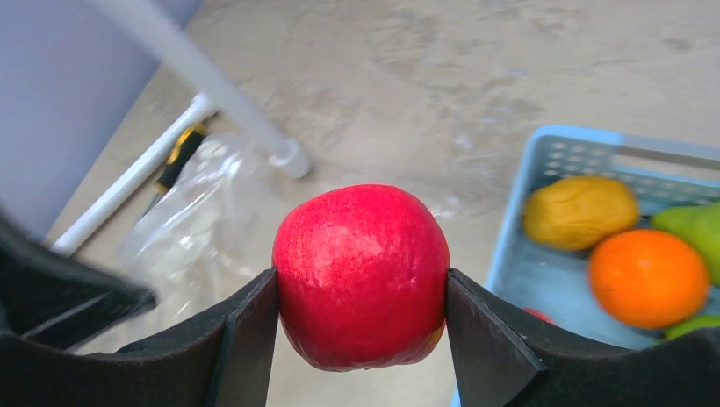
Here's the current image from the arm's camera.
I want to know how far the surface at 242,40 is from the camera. 605 mm
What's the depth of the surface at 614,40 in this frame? 410 mm
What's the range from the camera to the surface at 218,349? 80 mm
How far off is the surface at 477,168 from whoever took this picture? 406 mm
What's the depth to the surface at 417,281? 124 mm
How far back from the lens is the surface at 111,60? 607 mm
